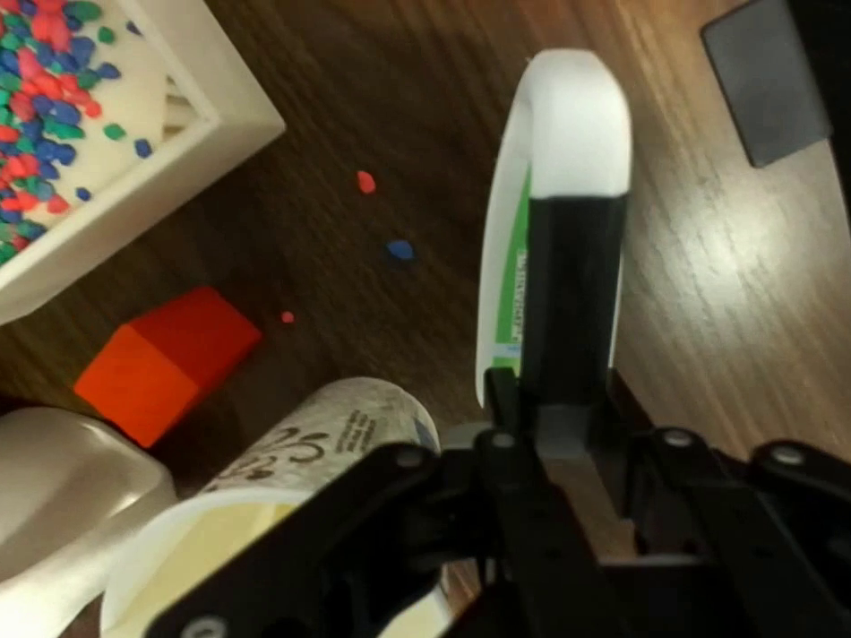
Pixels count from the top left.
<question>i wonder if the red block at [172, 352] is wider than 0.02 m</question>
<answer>Yes</answer>
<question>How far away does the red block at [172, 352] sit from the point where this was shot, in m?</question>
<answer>It's roughly 0.199 m from the lens.</answer>
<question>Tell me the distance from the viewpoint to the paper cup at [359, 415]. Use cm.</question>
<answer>Around 21.0 cm.</answer>
